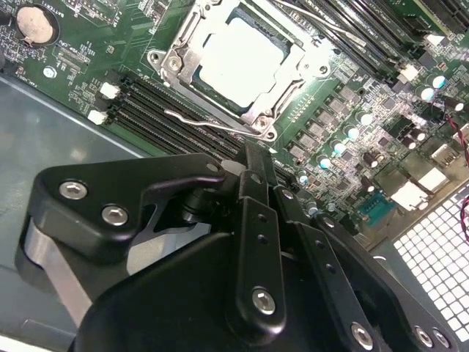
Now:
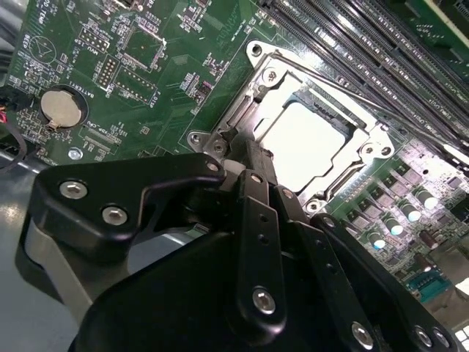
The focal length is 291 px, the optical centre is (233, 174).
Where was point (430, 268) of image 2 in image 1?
[375, 189]
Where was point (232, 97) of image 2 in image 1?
[183, 16]
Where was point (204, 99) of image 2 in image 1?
[159, 18]
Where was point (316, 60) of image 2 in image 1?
out of view
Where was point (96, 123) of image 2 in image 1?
[67, 42]
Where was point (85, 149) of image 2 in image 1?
[58, 68]
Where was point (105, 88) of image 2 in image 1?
[74, 8]
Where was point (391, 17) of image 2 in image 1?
out of view
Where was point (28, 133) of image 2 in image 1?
[7, 51]
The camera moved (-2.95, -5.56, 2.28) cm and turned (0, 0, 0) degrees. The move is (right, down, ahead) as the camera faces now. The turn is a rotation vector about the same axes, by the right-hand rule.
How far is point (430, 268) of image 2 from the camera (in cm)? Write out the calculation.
In image 1: (375, 189)
Lens distortion: small
With the camera's turn undone = (375, 189) rotated by (0, 0, 0) degrees = (375, 189)
Disparity in y = 189 - 268 = -79 px
Pixels from centre = 189 - 174 = 15 px
Depth = (focal length × move down - pixels from centre × move ahead) / disparity = (291 × (-5.56) - 15 × 2.28) / (-79) = (-1617.96 - 34.2) / (-79) = -1652.16 / (-79) = 20.9 cm
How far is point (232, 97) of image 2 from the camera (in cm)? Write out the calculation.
In image 1: (183, 16)
Lens distortion: small
With the camera's turn undone = (183, 16) rotated by (0, 0, 0) degrees = (183, 16)
Disparity in y = 16 - 97 = -81 px
Pixels from centre = 16 - 174 = -158 px
Depth = (focal length × move down - pixels from centre × move ahead) / disparity = (291 × (-5.56) - (-158) × 2.28) / (-81) = (-1617.96 - (-360.24)) / (-81) = -1257.72 / (-81) = 15.5 cm
